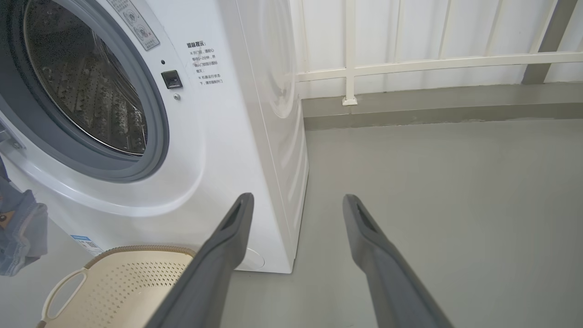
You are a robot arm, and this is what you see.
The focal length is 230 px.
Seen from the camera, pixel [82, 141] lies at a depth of 0.456 metres.
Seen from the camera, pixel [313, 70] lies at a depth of 0.975 metres.
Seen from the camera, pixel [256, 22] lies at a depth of 0.291 metres.
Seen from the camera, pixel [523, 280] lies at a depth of 0.413 metres.
